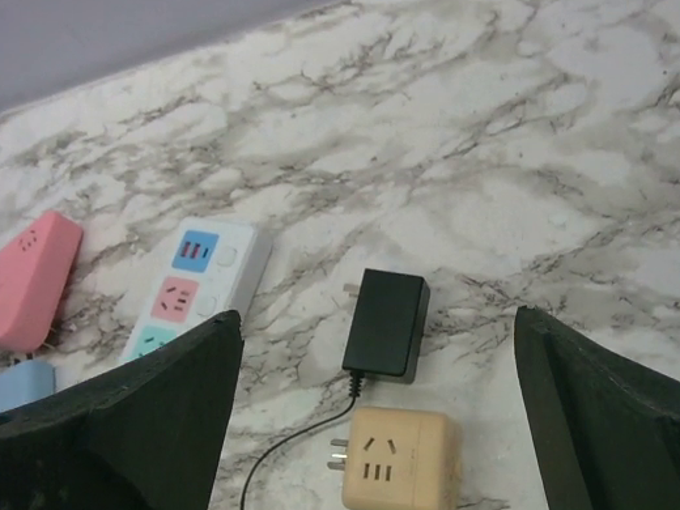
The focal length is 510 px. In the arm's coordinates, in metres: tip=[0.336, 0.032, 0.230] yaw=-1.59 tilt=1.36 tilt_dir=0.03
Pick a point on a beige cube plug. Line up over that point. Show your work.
Beige cube plug: at (403, 451)
Where the gripper would land: (478, 433)
Error right in the image ≈ -0.036 m
Error up in the image ≈ -0.017 m
Image right, in the arm's axes = (cos(yaw), sin(yaw)) = (cos(-1.59), sin(-1.59)) = (-0.019, -1.000)
Image up, in the arm's axes = (-sin(yaw), cos(yaw)) = (1.000, -0.019)
Move = error right × image right + error up × image up = -0.036 × (-0.019, -1.000) + (-0.017) × (1.000, -0.019) = (-0.016, 0.036) m
Target = tip + move = (0.336, 0.032) + (-0.016, 0.036) = (0.320, 0.068) m
Distance to move = √((-0.016)² + 0.036²) = 0.039 m
Already lined up (within 0.02 m)? 0.039 ≥ 0.02, so no
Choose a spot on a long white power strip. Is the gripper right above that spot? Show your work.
Long white power strip: at (211, 275)
Where the gripper would land: (478, 433)
Error right in the image ≈ -0.194 m
Error up in the image ≈ 0.122 m
Image right, in the arm's axes = (cos(yaw), sin(yaw)) = (cos(-1.59), sin(-1.59)) = (-0.019, -1.000)
Image up, in the arm's axes = (-sin(yaw), cos(yaw)) = (1.000, -0.019)
Move = error right × image right + error up × image up = -0.194 × (-0.019, -1.000) + 0.122 × (1.000, -0.019) = (0.126, 0.192) m
Target = tip + move = (0.336, 0.032) + (0.126, 0.192) = (0.462, 0.224) m
Distance to move = √(0.126² + 0.192²) = 0.230 m
Lined up (within 0.02 m)? 0.230 ≥ 0.02, so no
